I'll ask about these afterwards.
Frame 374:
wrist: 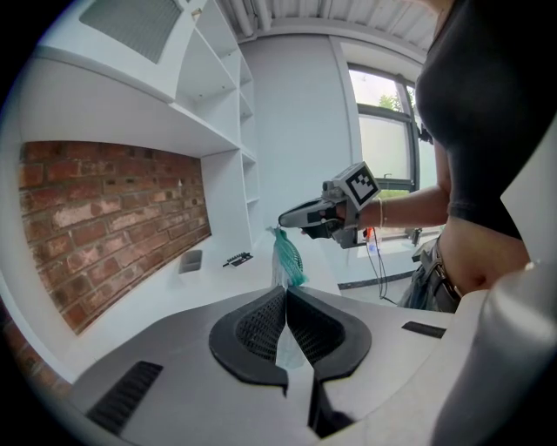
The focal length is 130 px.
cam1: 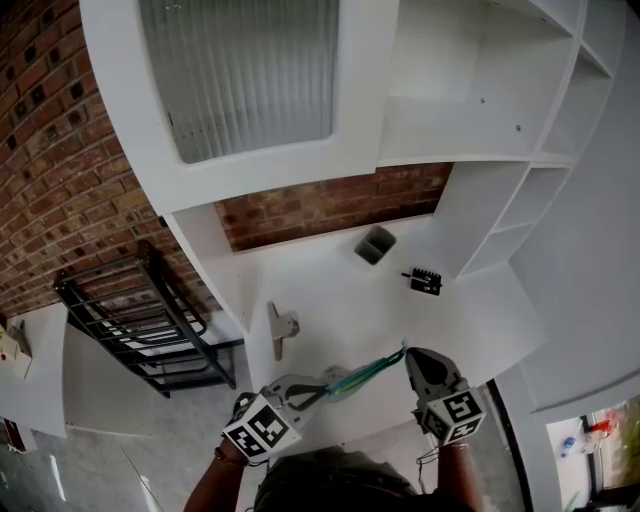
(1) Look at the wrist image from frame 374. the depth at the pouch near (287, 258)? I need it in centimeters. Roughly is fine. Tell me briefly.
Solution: About 13 cm.
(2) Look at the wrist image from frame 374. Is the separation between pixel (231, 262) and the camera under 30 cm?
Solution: nope
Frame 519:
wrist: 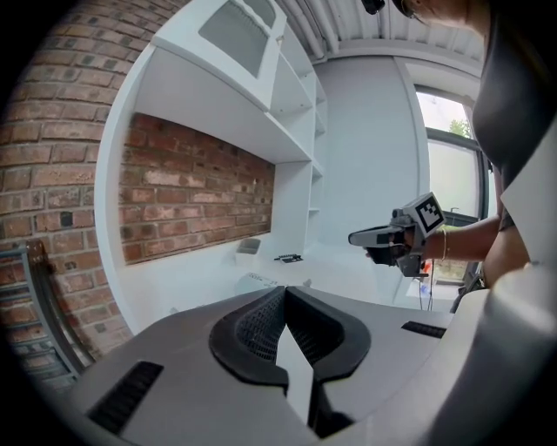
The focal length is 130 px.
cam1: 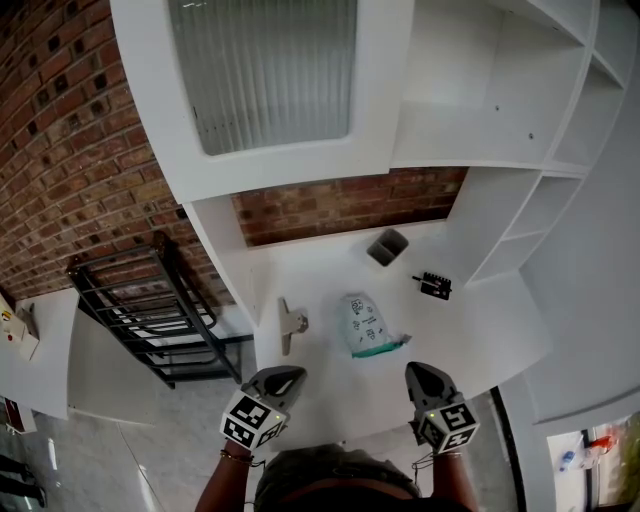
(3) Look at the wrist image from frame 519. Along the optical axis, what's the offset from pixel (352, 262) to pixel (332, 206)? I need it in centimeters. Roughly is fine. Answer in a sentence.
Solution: It's 34 cm farther away.
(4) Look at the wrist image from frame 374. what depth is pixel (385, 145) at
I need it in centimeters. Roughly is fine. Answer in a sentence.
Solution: It's about 117 cm away.
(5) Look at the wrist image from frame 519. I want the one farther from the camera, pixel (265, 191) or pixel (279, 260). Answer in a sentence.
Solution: Pixel (265, 191) is deeper.
